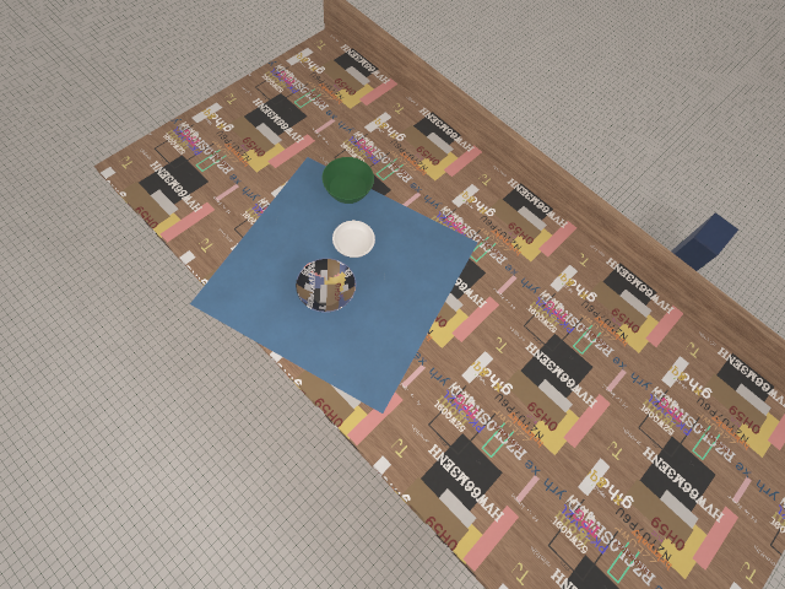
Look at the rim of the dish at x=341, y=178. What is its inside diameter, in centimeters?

11.4 cm

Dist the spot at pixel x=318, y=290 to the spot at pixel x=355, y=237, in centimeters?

15.1 cm

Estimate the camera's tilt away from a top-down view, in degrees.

25 deg

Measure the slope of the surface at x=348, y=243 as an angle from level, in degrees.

0 deg

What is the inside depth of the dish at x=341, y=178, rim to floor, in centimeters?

3.9 cm

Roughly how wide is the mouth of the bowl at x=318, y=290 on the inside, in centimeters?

11.8 cm

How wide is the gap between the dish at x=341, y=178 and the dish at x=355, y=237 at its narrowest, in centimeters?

4.4 cm

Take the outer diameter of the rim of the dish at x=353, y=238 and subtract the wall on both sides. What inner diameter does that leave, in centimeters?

8.4 cm

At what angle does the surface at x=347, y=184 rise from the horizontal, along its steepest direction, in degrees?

0 deg

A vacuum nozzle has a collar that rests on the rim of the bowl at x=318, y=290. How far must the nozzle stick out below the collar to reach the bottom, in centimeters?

4.0 cm

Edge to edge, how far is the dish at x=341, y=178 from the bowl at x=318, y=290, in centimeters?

15.2 cm

